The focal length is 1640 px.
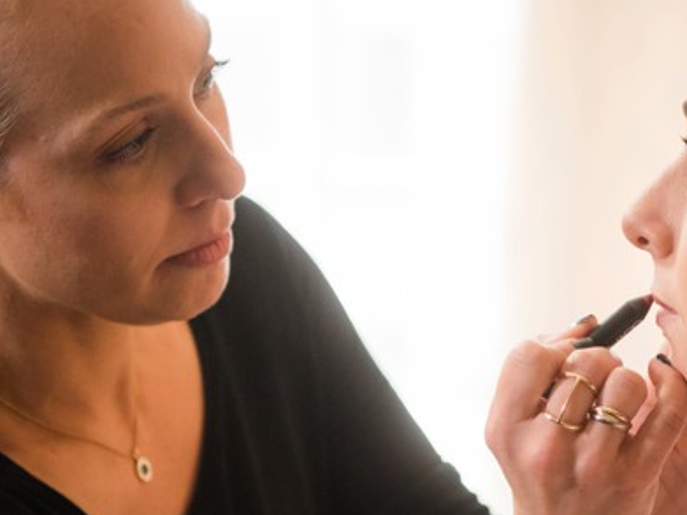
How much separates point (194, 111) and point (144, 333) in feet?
1.10

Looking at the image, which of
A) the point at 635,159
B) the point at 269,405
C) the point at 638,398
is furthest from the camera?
the point at 635,159

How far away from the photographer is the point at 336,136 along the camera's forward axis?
322 cm

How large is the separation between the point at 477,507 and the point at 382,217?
1759 millimetres

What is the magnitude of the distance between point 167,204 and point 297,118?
199cm

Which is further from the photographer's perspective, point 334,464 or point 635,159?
point 635,159

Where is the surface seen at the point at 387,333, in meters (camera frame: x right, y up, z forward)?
(0.09, -0.15, 3.23)

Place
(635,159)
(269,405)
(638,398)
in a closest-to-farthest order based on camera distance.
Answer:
(638,398) → (269,405) → (635,159)

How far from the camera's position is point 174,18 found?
48.1 inches

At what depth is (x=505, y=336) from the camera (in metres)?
3.09

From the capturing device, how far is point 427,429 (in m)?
3.22

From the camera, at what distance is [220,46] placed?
127 inches

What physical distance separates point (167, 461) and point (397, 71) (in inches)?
73.7

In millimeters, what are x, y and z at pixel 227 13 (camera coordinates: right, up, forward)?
(-219, 465, 3187)

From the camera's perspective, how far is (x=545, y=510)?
110 cm

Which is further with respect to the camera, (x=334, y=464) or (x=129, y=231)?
(x=334, y=464)

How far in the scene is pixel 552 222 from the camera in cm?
307

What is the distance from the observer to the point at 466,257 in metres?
3.18

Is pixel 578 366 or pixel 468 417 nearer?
pixel 578 366

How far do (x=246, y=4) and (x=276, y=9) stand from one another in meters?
0.06

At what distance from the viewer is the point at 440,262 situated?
10.5 ft

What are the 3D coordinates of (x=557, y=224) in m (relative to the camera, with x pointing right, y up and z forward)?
(0.40, 0.06, 3.06)

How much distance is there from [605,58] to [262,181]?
0.70 metres
